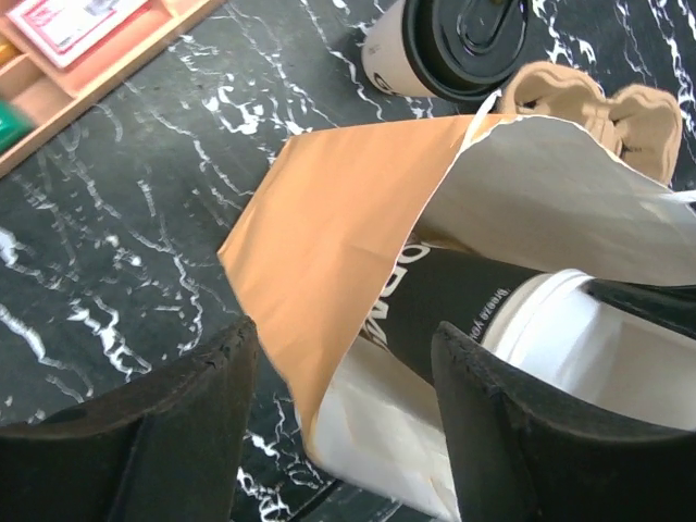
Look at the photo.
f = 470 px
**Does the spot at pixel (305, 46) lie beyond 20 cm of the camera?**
Yes

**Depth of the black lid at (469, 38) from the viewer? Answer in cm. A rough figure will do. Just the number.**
28

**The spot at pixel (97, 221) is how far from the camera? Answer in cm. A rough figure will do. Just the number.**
34

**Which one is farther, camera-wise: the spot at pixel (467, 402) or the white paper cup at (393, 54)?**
white paper cup at (393, 54)

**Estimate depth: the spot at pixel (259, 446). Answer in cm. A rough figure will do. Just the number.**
43

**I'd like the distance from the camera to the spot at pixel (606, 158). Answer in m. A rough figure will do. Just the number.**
0.16

